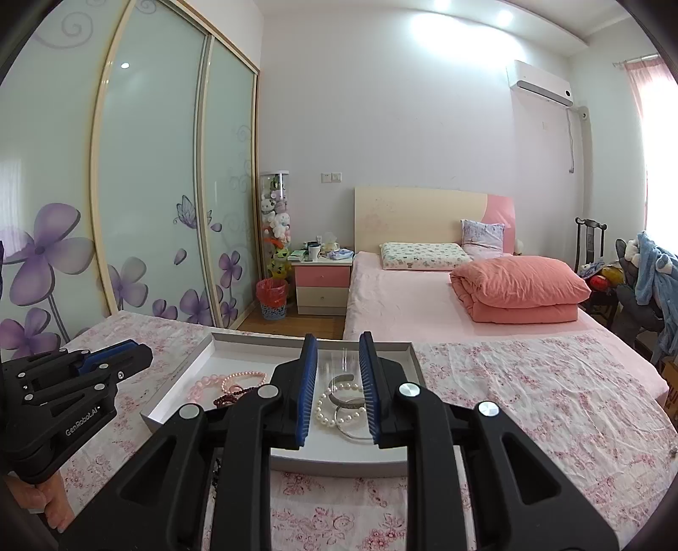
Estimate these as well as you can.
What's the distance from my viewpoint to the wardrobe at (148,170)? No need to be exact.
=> About 0.95 metres.
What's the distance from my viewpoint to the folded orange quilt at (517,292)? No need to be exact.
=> About 0.96 metres.
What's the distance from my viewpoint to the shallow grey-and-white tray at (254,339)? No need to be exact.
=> About 0.39 metres.
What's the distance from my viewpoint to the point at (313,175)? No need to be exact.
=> About 2.15 metres.
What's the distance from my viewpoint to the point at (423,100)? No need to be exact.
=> About 1.84 metres.
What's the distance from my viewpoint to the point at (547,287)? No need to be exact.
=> About 0.93 metres.
